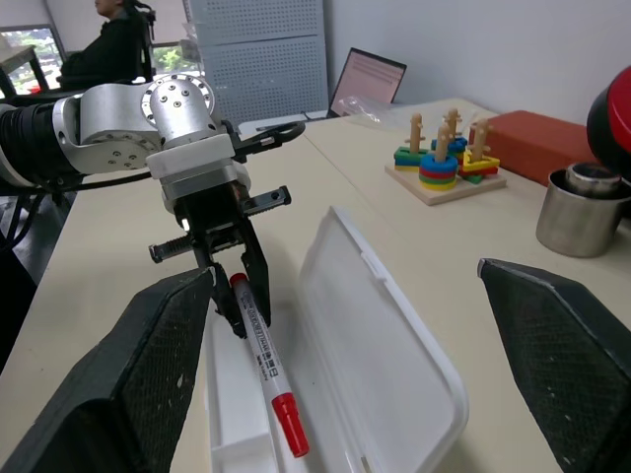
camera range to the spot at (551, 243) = 42.2 cm
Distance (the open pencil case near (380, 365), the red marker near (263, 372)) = 7.2 cm
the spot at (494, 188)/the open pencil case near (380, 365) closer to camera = the open pencil case near (380, 365)
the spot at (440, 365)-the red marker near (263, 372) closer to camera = the spot at (440, 365)
